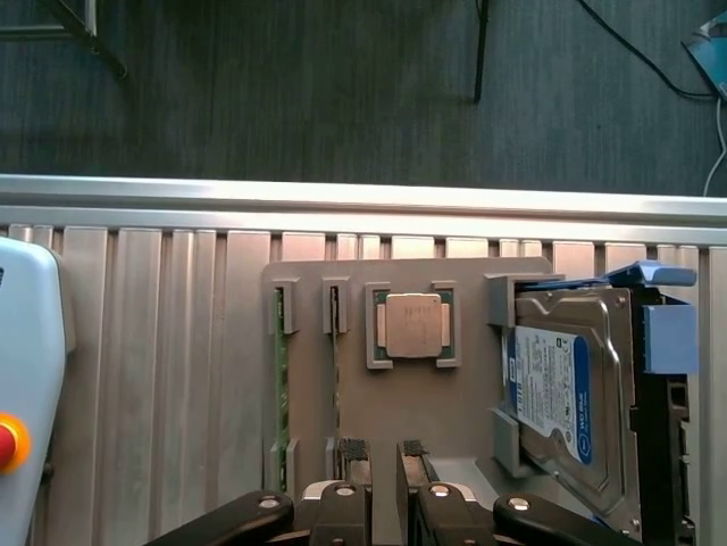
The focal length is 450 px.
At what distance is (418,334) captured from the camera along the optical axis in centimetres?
30.4

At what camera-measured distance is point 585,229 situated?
1.095 feet

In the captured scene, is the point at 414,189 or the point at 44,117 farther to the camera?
the point at 44,117

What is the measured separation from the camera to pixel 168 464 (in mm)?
319

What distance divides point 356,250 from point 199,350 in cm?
13.5

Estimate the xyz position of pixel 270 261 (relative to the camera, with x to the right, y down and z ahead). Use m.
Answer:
(-0.067, -0.013, 0.329)

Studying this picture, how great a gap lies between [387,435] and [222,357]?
0.13 m

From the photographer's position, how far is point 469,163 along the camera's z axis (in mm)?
1199

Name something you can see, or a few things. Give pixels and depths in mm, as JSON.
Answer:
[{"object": "processor", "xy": [412, 323], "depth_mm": 304}]

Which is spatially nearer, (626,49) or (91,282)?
(91,282)

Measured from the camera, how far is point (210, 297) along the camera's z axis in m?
0.33

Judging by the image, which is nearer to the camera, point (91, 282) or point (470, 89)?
point (91, 282)

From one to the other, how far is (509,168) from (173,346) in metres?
1.08

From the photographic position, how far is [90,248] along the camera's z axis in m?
0.32

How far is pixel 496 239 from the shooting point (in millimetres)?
332

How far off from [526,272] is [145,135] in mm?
1151

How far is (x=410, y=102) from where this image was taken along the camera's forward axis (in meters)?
1.20

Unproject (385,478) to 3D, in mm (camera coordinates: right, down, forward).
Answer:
(16, 138, 308)
